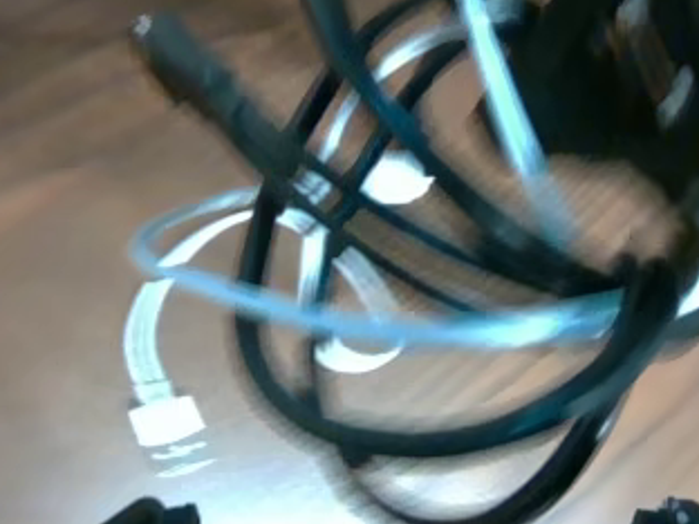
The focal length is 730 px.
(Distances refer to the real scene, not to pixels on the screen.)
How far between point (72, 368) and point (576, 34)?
0.662 ft

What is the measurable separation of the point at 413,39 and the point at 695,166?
18.8 centimetres

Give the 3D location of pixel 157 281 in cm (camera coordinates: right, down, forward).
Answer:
(-6.9, 0.7, 27.4)

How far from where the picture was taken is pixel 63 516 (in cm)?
25.9

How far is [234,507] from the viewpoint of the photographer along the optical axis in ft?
0.903

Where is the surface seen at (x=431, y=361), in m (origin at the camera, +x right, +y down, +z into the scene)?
(0.035, 0.042, 0.302)

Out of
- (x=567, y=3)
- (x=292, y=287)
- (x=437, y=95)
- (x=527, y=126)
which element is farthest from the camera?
(x=437, y=95)

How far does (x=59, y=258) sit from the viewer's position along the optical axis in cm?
26.6

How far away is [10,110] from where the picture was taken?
26.5 centimetres

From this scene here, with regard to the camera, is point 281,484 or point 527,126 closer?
point 527,126

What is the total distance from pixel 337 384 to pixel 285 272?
0.049 m

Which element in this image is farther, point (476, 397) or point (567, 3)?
point (476, 397)

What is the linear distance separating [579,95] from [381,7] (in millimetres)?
166

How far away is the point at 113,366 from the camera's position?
26.8 cm

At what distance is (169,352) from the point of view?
0.273 meters

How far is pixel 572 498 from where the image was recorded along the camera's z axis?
12.46 inches

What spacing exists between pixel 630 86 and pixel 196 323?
18.2cm

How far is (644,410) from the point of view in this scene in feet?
1.085

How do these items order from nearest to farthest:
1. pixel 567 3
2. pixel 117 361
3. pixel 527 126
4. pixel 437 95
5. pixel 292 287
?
pixel 567 3, pixel 527 126, pixel 117 361, pixel 292 287, pixel 437 95

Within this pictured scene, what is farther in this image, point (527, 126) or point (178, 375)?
point (178, 375)

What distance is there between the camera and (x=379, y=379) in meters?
0.295

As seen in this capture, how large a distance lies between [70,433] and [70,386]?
1.6 cm

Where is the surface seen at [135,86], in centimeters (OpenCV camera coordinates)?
(-7.8, -6.4, 27.8)
